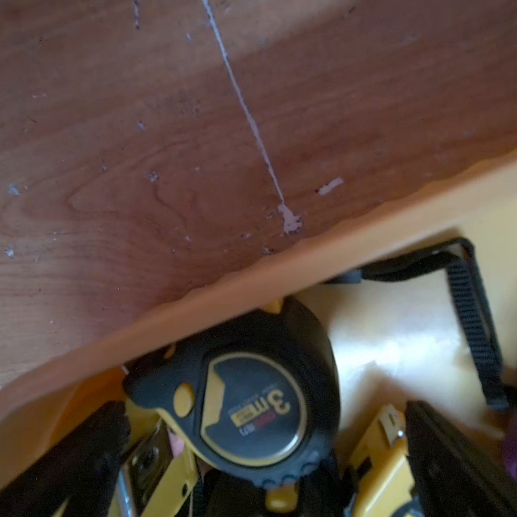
The end effector points straight at the black-and-yellow tape measure at [257, 402] after shifting zero centimetres to the left and one centimetre up.
